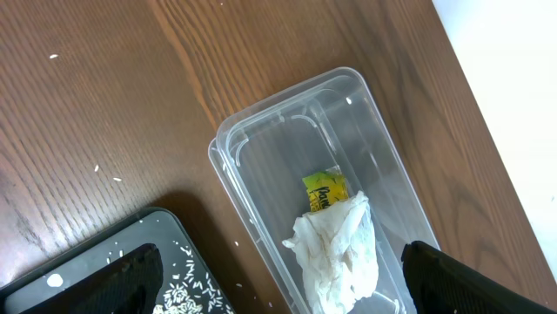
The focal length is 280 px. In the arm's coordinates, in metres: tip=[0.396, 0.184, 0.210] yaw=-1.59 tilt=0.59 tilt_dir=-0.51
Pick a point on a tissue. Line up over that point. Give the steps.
Tissue: at (332, 244)
Going straight down, the gripper lands at: (217, 200)
Offset right in the picture ≈ 0.114 m
Offset up in the picture ≈ -0.045 m
Picture right, in the arm's axes = (cos(yaw), sin(yaw)) = (cos(-1.59), sin(-1.59)) = (-0.019, -1.000)
Picture up, in the arm's axes = (-sin(yaw), cos(yaw)) = (1.000, -0.019)
Move = offset right * picture right + offset up * picture up = 0.114 * (-0.019, -1.000) + (-0.045) * (1.000, -0.019) = (-0.047, -0.113) m
New position = tip + move = (0.396, 0.184) + (-0.047, -0.113) = (0.349, 0.071) m
Length of the move = sqrt((-0.047)^2 + (-0.113)^2) = 0.122 m
Lined up before the move (within 0.02 m)? 0.122 >= 0.02, so no
